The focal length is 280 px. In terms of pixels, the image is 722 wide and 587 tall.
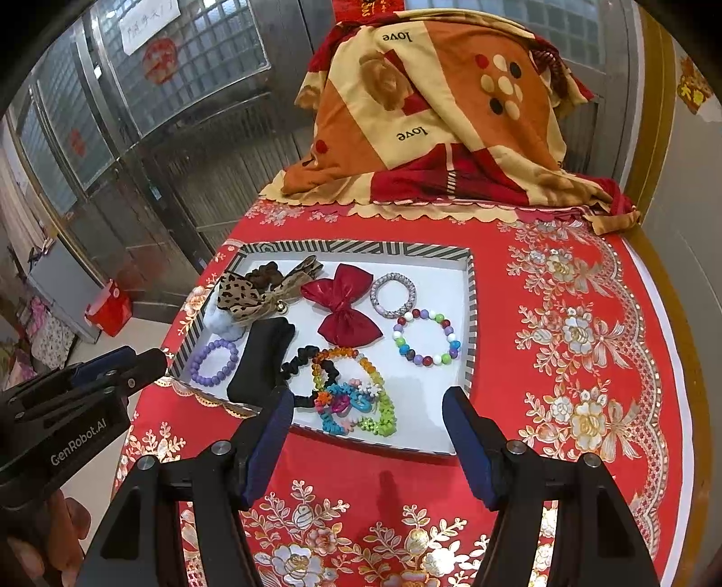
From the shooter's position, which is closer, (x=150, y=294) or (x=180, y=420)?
(x=180, y=420)

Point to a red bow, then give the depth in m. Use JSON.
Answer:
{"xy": [344, 306], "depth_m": 0.305}

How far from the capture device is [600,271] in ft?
0.961

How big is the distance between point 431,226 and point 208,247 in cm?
112.8

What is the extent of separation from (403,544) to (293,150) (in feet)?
2.891

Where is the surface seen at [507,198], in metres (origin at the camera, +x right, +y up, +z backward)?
(0.243, 0.206, -0.393)

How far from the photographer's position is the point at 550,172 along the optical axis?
35.1 cm

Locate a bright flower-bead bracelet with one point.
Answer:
(357,406)

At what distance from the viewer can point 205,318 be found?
0.298 metres

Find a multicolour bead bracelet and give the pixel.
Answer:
[426, 336]

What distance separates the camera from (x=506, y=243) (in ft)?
1.153

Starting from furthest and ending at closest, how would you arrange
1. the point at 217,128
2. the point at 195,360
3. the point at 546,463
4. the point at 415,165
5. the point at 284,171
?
the point at 217,128
the point at 284,171
the point at 415,165
the point at 195,360
the point at 546,463

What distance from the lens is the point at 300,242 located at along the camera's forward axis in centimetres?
36.1

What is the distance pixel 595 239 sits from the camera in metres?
0.327

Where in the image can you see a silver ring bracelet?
(393, 293)

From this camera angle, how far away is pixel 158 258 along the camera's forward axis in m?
1.178

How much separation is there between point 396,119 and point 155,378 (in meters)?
0.547

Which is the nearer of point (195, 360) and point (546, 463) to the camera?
point (546, 463)

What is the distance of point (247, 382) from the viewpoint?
0.838 feet

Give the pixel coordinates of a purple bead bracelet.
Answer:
(214, 356)

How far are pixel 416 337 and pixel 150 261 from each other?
162.0 centimetres

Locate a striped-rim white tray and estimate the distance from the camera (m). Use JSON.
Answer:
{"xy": [469, 325], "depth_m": 0.263}

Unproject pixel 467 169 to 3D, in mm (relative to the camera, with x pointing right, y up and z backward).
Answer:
(190, 278, -432)
